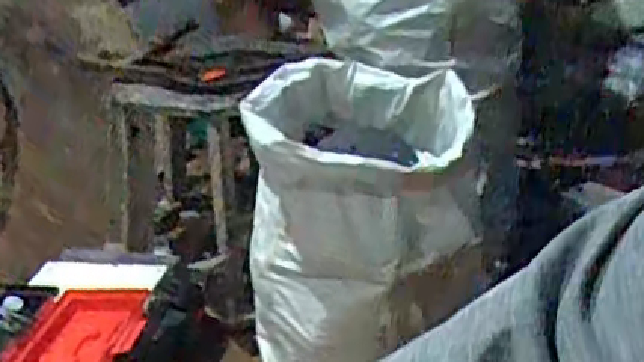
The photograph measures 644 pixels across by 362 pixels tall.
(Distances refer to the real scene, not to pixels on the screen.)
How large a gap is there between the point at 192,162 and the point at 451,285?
0.733 meters

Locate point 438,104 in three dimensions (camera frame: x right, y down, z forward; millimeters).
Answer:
(169, -111, 1298)

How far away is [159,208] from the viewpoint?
1.621 metres

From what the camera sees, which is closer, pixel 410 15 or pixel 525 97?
pixel 410 15

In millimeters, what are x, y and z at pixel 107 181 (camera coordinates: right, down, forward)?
(-358, 1, 1499)

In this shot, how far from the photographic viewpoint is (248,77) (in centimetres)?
160.0

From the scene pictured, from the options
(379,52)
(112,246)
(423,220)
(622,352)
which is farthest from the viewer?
(112,246)

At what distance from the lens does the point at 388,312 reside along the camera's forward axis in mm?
1154

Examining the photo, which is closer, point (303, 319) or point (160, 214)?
point (303, 319)

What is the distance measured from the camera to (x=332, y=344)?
1.180 metres

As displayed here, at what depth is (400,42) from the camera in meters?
1.346

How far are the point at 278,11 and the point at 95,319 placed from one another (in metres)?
0.733

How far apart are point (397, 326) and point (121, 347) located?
352mm

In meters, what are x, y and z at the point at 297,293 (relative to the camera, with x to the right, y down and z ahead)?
(-0.032, 0.148, 1.174)

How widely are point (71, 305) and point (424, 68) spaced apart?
1.987 ft

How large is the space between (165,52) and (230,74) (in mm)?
245

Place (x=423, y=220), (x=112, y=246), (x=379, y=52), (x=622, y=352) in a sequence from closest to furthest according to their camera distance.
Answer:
(x=622, y=352) → (x=423, y=220) → (x=379, y=52) → (x=112, y=246)

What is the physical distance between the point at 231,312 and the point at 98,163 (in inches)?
15.34

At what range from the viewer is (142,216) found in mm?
1608

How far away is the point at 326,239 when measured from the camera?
111.7 cm

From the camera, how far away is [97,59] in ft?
4.703

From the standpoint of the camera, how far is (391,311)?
1.155 meters

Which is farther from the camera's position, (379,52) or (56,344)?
(379,52)
